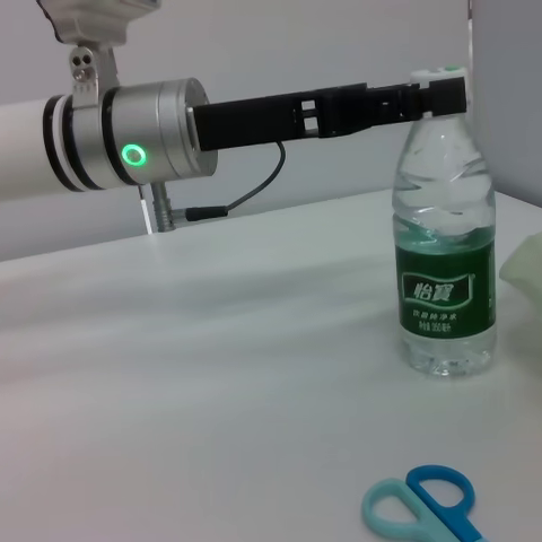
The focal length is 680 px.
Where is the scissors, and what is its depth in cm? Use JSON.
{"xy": [442, 524], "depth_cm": 29.2}
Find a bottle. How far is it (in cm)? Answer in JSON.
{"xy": [444, 198], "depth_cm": 37.4}
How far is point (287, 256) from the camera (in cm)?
64.6
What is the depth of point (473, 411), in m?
0.379
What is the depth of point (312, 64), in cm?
75.6
